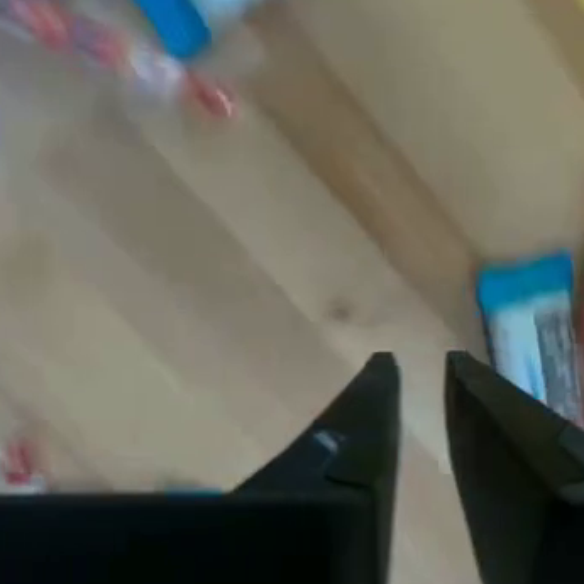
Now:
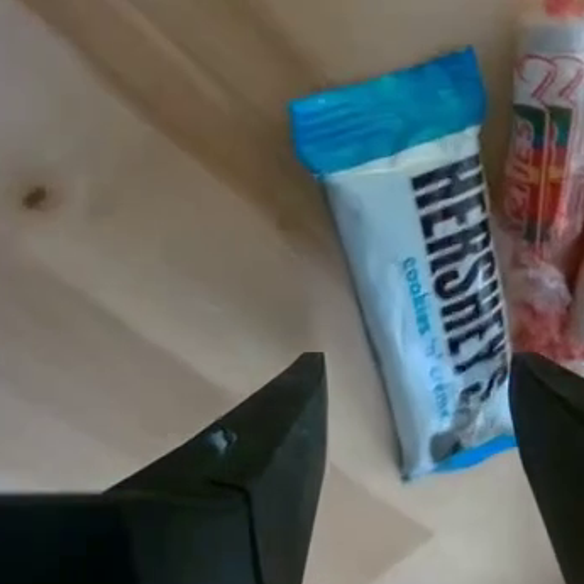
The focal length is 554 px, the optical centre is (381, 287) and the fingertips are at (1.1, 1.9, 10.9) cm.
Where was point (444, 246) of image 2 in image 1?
[549, 355]
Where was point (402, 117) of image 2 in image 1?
[530, 283]
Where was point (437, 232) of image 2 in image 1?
[546, 346]
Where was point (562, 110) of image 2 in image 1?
out of view
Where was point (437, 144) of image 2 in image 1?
[548, 299]
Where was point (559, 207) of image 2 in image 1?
out of view
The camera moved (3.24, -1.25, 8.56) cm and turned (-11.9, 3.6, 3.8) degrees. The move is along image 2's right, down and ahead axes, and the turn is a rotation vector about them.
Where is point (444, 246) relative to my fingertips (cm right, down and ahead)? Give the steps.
Same point in image 1: (549, 355)
Lens distortion: small
Without the rotation = (549, 355) rotated by (11.9, -3.6, -3.8) degrees = (512, 229)
Disparity in x = 512 - 444 = 68 px
Pixels from centre = 512 - 381 = 131 px
Depth = (focal length * move right - pixels from centre * move ahead) / disparity = (554 * 3.24 - 131 * 8.56) / 68 = (1794.96 - 1121.36) / 68 = 673.6 / 68 = 9.9 cm
Right of the camera = (x - centre x) * depth / focal length = (444 - 381) * 9.9 / 554 = 1.1 cm
Down from the camera = (y - centre y) * depth / focal length = (246 - 287) * 9.9 / 554 = -0.7 cm
From the fingertips = (right, down, depth) - fingertips = (1.1, -0.7, 9.9) - (1.1, 1.9, 10.9) = (0.0, -2.6, -1.0) cm
Would the fingertips close on that exact spot? no
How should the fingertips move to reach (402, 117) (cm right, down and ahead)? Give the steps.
Same point in image 1: (530, 283)
Lens distortion: small
Without the rotation = (530, 283) rotated by (11.9, -3.6, -3.8) degrees = (492, 158)
Disparity in x = 492 - 402 = 90 px
Pixels from centre = 492 - 381 = 111 px
Depth = (focal length * move right - pixels from centre * move ahead) / disparity = (554 * 3.24 - 111 * 8.56) / 90 = (1794.96 - 950.16) / 90 = 844.8 / 90 = 9.4 cm
Right of the camera = (x - centre x) * depth / focal length = (402 - 381) * 9.4 / 554 = 0.4 cm
Down from the camera = (y - centre y) * depth / focal length = (117 - 287) * 9.4 / 554 = -2.9 cm
From the fingertips = (right, down, depth) - fingertips = (0.4, -2.9, 9.4) - (1.1, 1.9, 10.9) = (-0.7, -4.8, -1.5) cm
Would the fingertips close on that exact spot? no
